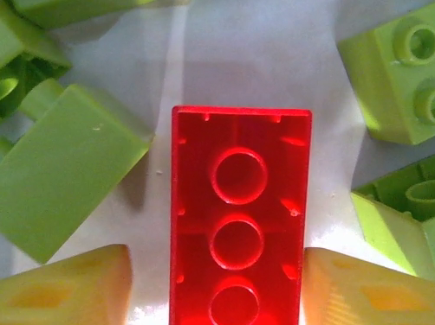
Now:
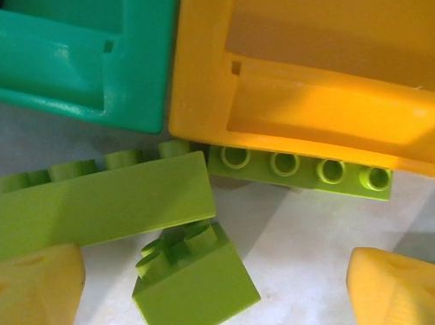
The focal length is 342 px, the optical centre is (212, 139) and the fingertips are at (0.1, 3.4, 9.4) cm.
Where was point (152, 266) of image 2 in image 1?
out of view
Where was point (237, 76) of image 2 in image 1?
out of view
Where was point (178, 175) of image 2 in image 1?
out of view
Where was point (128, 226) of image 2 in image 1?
out of view
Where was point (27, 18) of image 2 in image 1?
out of view
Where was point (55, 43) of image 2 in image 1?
out of view
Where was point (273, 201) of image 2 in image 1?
[158, 30]
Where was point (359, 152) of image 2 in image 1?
out of view
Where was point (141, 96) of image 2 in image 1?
out of view
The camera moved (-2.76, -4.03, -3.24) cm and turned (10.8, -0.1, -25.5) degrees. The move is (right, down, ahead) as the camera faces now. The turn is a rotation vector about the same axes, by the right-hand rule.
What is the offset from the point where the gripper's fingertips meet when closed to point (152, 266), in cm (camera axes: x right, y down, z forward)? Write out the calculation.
Same point in image 1: out of view, so can't triangulate
Depth ≈ 9.8 cm
Right of the camera = (x - centre x) * depth / focal length = (152 - 212) * 9.8 / 342 = -1.7 cm
Down from the camera = (y - centre y) * depth / focal length = (266 - 139) * 9.8 / 342 = 3.6 cm
Offset = (right, down, depth) - fingertips = (-1.7, 3.6, 9.8) - (0.1, 3.4, 9.4) = (-1.8, 0.2, 0.4) cm
Is that point where the fingertips would close? yes
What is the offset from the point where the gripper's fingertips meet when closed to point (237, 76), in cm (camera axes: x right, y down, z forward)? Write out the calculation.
Same point in image 1: out of view, so can't triangulate
Depth ≈ 8.0 cm
Right of the camera = (x - centre x) * depth / focal length = (237 - 212) * 8.0 / 342 = 0.6 cm
Down from the camera = (y - centre y) * depth / focal length = (76 - 139) * 8.0 / 342 = -1.5 cm
Offset = (right, down, depth) - fingertips = (0.6, -1.5, 8.0) - (0.1, 3.4, 9.4) = (0.5, -4.9, -1.4) cm
Is that point where the fingertips would close? no
